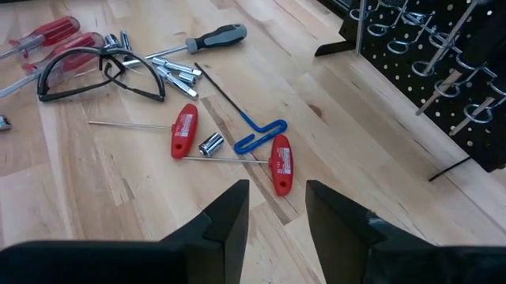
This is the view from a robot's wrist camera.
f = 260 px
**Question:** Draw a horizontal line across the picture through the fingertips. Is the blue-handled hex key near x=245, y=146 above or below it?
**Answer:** Above.

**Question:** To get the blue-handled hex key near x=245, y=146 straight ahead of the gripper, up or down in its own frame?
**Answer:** Down.

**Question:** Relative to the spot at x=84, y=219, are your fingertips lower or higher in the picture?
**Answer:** Higher.

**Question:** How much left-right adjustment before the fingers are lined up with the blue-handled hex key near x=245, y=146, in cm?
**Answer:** 2.1cm to the left.

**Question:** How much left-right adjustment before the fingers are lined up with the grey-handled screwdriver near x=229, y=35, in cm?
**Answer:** 5.0cm to the left.

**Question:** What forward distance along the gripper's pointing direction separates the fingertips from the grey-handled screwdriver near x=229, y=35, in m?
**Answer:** 0.338m.

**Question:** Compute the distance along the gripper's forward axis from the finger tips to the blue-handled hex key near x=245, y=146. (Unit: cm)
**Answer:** 18.9cm.

